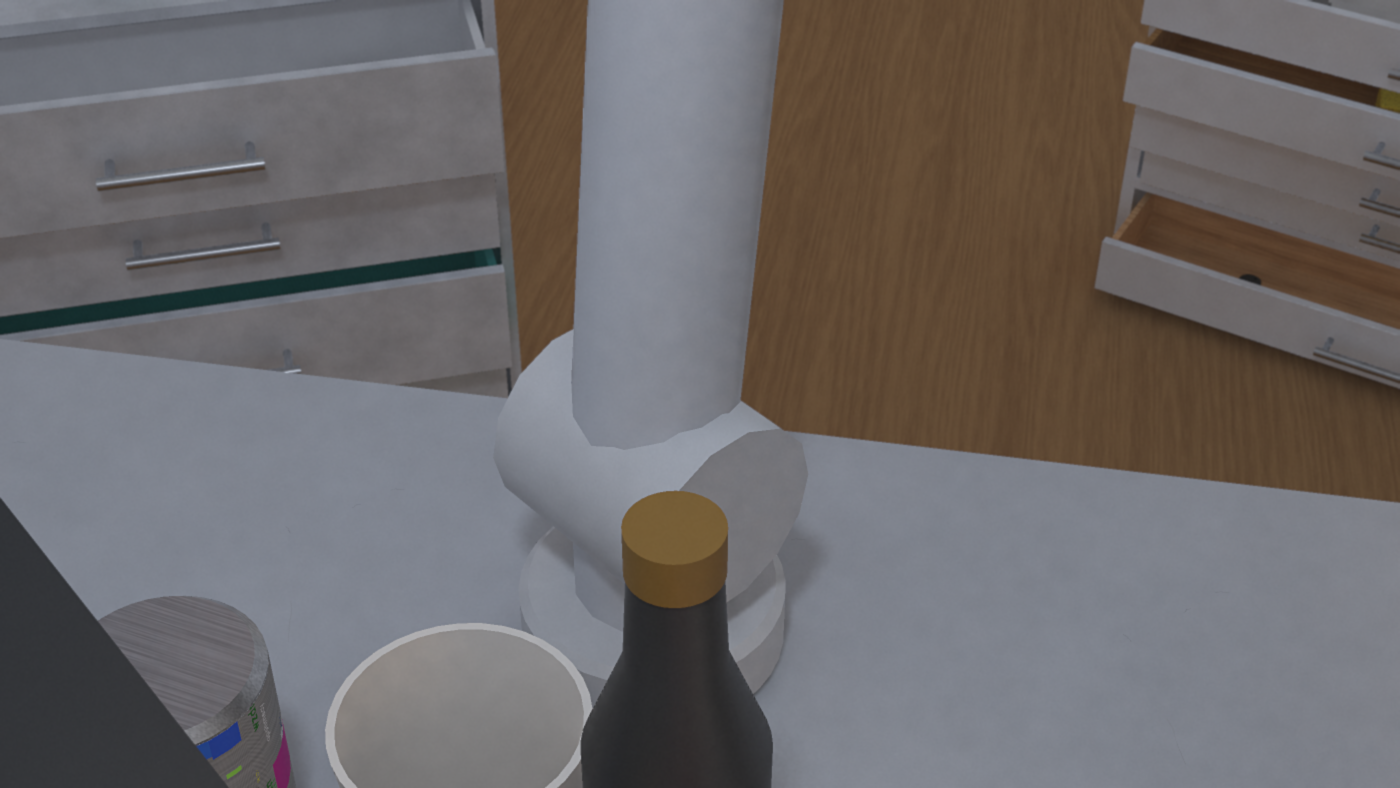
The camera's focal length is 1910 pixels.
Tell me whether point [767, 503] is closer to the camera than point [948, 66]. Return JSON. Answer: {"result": true}
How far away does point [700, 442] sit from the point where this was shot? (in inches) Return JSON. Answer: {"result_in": 27.7}
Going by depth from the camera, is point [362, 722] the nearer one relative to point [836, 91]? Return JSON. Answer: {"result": true}
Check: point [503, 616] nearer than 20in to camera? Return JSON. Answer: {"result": false}
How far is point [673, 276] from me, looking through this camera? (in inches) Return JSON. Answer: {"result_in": 26.2}
